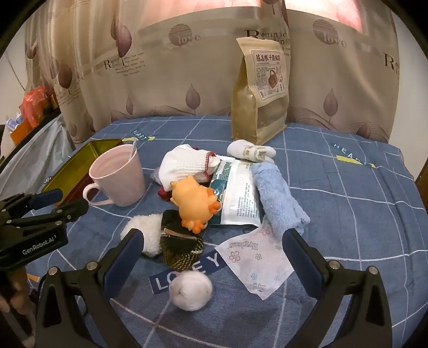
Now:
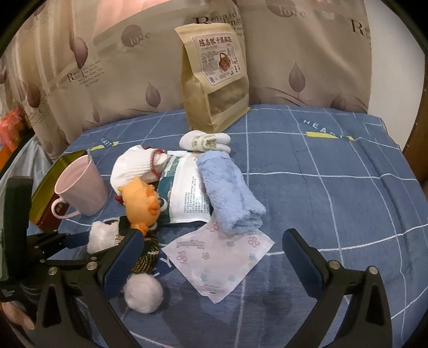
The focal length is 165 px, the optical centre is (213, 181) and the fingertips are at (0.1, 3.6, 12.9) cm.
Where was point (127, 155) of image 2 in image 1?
[177, 152]
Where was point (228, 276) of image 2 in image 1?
[274, 276]
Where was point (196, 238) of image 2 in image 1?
[250, 240]
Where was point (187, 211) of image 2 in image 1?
[240, 214]
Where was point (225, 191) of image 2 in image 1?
[281, 200]
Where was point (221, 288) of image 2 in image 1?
[267, 287]
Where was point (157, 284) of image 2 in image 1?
[208, 282]
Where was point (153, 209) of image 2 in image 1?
[214, 208]
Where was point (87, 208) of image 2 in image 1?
[121, 198]
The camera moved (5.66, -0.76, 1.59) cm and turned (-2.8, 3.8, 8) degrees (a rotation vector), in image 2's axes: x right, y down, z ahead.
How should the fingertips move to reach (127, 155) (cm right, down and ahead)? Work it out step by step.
In image 1: (177, 152)
Lens distortion: too large to triangulate
Depth by eye: about 23.5 cm
Right of the camera: about -13.7 cm
Down from the camera: about -4.2 cm
Offset = (right, down, depth) - fingertips = (-13.7, -4.2, 23.5) - (0.1, 3.6, 12.9) = (-13.8, -7.8, 10.6) cm
Would closing now pinch that exact spot? no
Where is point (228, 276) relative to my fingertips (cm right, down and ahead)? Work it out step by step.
In image 1: (274, 276)
Lens distortion: too large to triangulate
Depth by eye: about 14.5 cm
Right of the camera: about 1.5 cm
Down from the camera: about 9.4 cm
Offset = (right, down, depth) - fingertips = (1.5, 9.4, 14.5) - (0.1, 3.6, 12.9) = (1.4, 5.8, 1.6) cm
Would closing now pinch that exact spot? no
